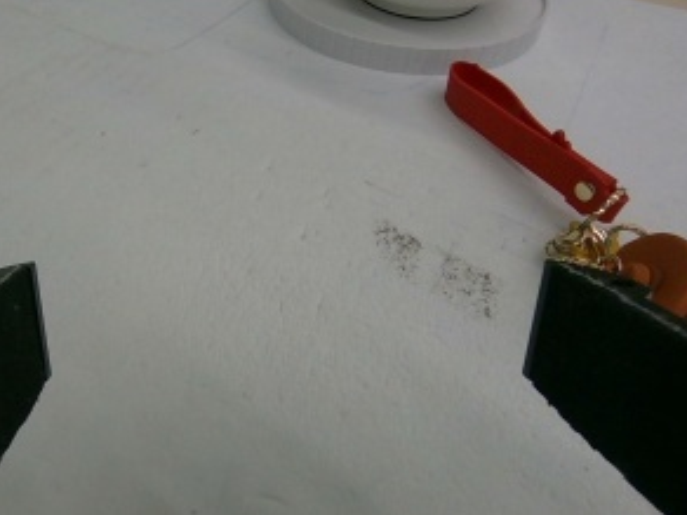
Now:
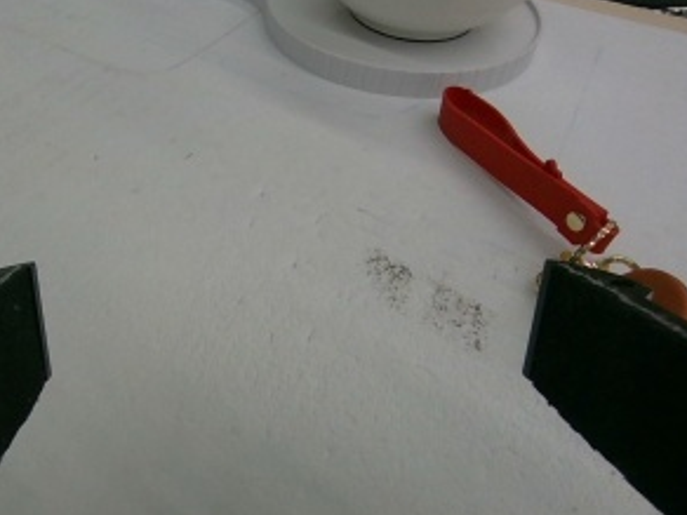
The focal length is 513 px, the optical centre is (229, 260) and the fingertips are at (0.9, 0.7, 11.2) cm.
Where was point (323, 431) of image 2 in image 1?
[335, 395]
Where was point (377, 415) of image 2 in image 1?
[388, 379]
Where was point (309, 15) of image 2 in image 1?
out of view
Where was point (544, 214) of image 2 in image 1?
[552, 185]
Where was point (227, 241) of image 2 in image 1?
[235, 213]
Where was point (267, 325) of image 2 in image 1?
[276, 294]
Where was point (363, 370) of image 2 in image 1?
[374, 336]
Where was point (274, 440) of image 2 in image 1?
[286, 405]
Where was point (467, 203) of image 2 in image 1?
[474, 175]
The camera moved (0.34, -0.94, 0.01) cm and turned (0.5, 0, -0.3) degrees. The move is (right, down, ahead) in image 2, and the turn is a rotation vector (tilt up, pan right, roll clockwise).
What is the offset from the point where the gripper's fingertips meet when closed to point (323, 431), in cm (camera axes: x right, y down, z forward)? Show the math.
Same point in image 1: (335, 395)
Lens distortion: small
Without the rotation = (335, 395) rotated by (-0.5, 0, 0.3) degrees = (335, 400)
Disparity in y = 400 − 431 = -31 px
Pixels from centre = 400 − 260 = 140 px
Depth = (focal length × move down − pixels from centre × move ahead) ÷ disparity = (513 × (-0.94) − 140 × 0.01) ÷ (-31) = (-482.22 − 1.4) ÷ (-31) = -483.62 ÷ (-31) = 15.6 cm
Right of the camera = (x − centre x) × depth ÷ focal length = (323 − 229) × 15.6 ÷ 513 = 2.9 cm
Down from the camera = (y − centre y) × depth ÷ focal length = (431 − 260) × 15.6 ÷ 513 = 5.2 cm
Offset = (right, down, depth) − fingertips = (2.9, 5.2, 15.6) − (0.9, 0.7, 11.2) = (2.0, 4.5, 4.4) cm
Is that point where the fingertips would close? no
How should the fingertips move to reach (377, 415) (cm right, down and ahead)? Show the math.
Same point in image 1: (388, 379)
Lens distortion: small
Without the rotation = (388, 379) rotated by (-0.5, 0, 0.3) degrees = (388, 385)
Disparity in y = 385 − 415 = -30 px
Pixels from centre = 385 − 260 = 125 px
Depth = (focal length × move down − pixels from centre × move ahead) ÷ disparity = (513 × (-0.94) − 125 × 0.01) ÷ (-30) = (-482.22 − 1.25) ÷ (-30) = -483.47 ÷ (-30) = 16.1 cm
Right of the camera = (x − centre x) × depth ÷ focal length = (377 − 229) × 16.1 ÷ 513 = 4.6 cm
Down from the camera = (y − centre y) × depth ÷ focal length = (415 − 260) × 16.1 ÷ 513 = 4.9 cm
Offset = (right, down, depth) − fingertips = (4.6, 4.9, 16.1) − (0.9, 0.7, 11.2) = (3.7, 4.2, 4.9) cm
Is that point where the fingertips would close? no
